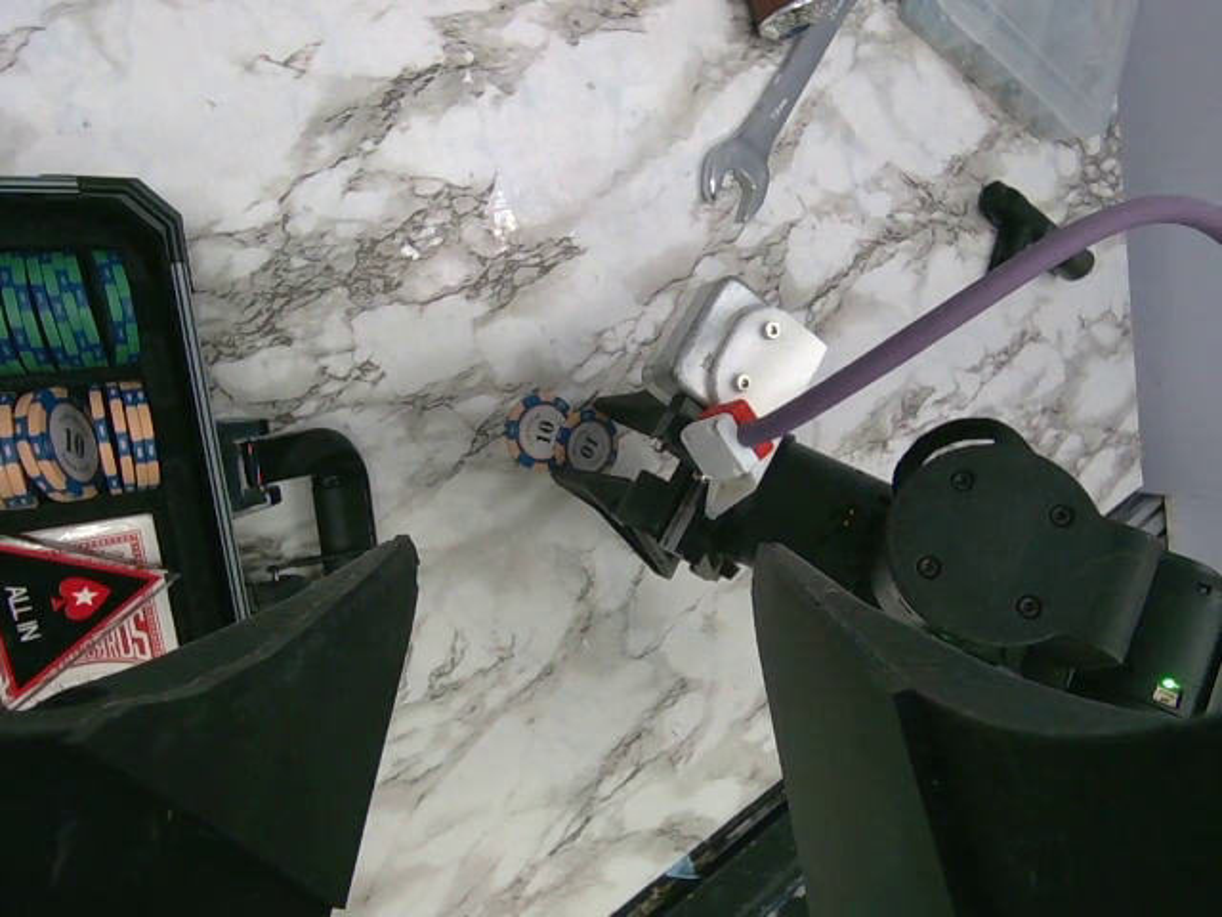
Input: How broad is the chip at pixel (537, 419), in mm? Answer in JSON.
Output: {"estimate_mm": 28}
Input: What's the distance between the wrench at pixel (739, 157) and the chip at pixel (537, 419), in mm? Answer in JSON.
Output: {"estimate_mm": 193}
